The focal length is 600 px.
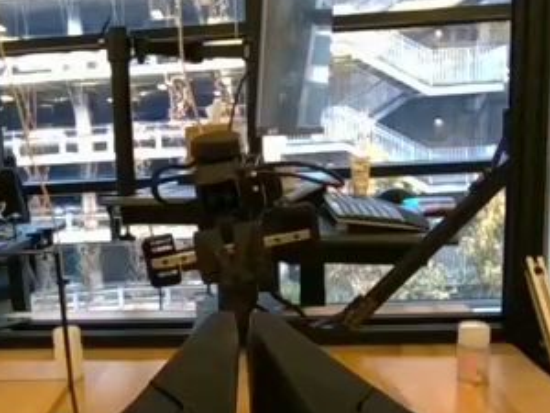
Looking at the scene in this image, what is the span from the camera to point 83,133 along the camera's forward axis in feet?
9.856

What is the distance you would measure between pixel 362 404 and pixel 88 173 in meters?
3.122

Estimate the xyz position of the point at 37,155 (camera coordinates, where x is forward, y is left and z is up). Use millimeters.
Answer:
(2990, 1248, 272)

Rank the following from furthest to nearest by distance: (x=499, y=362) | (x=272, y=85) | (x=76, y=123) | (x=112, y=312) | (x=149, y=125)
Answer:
(x=76, y=123), (x=149, y=125), (x=272, y=85), (x=112, y=312), (x=499, y=362)

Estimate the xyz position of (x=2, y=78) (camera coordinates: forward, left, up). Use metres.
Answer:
(2.932, 1.408, 0.668)

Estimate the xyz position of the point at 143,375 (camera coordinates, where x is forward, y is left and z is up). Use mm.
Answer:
(710, 163, -209)

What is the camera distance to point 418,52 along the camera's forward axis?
119.02 inches

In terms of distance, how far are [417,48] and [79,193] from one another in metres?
1.831

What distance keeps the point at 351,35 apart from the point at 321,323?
240.2 cm

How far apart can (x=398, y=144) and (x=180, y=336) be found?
2413 millimetres

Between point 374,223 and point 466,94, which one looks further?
point 466,94

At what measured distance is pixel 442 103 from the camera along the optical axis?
3053 millimetres

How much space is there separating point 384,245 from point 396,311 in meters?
0.350

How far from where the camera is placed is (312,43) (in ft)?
4.653

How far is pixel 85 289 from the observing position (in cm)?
309.2

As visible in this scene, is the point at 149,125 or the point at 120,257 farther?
the point at 120,257

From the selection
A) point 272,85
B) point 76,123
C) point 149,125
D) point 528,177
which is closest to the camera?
point 528,177

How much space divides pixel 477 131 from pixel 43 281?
7.280 ft

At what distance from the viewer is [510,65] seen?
2.616 ft

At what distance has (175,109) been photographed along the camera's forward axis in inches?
110.58

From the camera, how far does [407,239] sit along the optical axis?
4.002 feet

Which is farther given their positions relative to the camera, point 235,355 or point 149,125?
point 149,125

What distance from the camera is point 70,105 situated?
298.3 cm
